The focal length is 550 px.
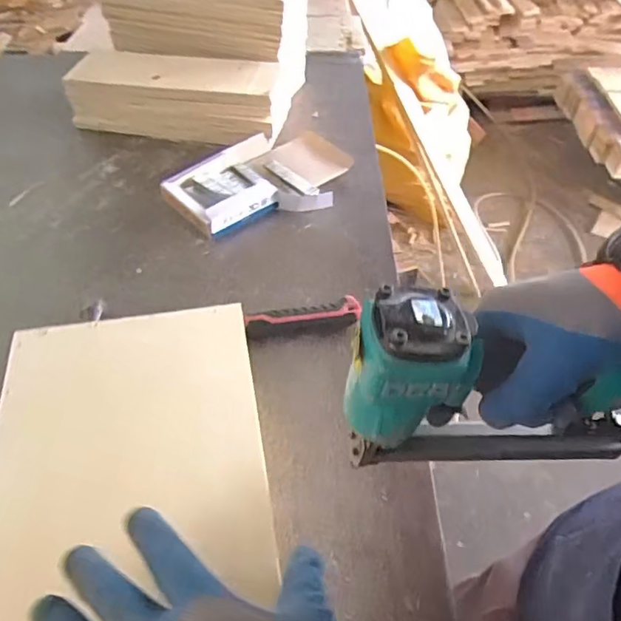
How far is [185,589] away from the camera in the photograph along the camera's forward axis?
29.2 cm

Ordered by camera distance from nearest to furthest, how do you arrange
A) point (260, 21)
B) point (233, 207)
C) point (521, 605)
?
1. point (521, 605)
2. point (233, 207)
3. point (260, 21)

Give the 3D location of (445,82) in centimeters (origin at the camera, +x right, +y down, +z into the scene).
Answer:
(39.1, -66.1, 160.1)

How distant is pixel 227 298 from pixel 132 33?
632 mm

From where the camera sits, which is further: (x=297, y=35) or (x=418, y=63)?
(x=418, y=63)

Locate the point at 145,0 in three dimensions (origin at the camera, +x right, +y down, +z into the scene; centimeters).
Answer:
(-28.5, -53.5, 95.2)

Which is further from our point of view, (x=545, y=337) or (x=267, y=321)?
(x=267, y=321)

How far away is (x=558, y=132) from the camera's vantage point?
2358 millimetres

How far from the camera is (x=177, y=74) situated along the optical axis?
0.92m

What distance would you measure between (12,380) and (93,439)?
0.09 meters

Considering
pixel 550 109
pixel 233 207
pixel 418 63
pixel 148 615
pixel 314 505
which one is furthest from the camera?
pixel 550 109

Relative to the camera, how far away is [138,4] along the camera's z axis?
96.4cm

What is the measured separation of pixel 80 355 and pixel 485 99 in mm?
2325

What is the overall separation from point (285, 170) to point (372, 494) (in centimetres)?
51.9

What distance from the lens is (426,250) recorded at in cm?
188.1

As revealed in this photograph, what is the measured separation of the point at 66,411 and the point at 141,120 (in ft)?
2.09

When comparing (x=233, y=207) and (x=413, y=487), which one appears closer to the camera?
(x=413, y=487)

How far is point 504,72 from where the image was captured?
7.597 ft

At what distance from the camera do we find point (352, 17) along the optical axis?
1337mm

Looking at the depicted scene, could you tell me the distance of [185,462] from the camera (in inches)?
17.90

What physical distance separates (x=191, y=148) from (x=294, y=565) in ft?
2.42

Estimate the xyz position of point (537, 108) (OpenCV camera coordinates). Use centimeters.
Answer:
(99.0, -88.4, 241.2)

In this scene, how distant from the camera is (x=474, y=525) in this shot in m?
1.32
